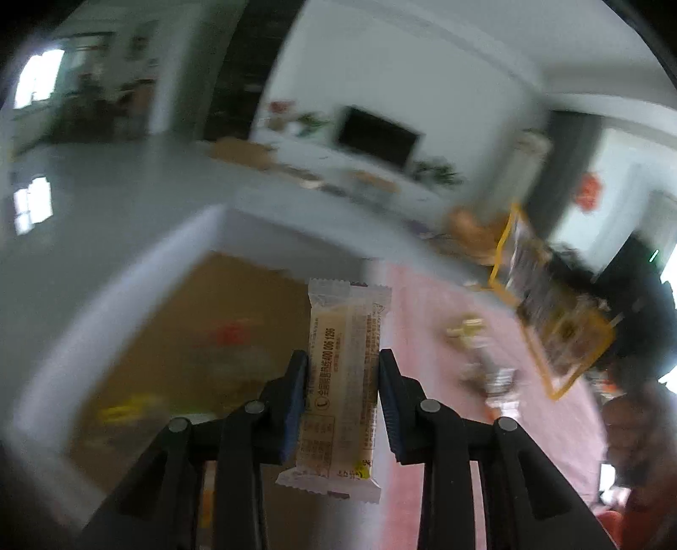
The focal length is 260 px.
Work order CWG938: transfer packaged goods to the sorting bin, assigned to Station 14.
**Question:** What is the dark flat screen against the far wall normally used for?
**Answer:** It is normally used for watching television programmes or other video.

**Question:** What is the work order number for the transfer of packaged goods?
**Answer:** The work order number is CWG938.

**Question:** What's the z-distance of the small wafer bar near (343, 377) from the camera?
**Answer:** 10.3 cm.

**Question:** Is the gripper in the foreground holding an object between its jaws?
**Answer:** Yes, it is.

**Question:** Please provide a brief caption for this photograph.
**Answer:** Robot gripper holding a wrapped packet indoors

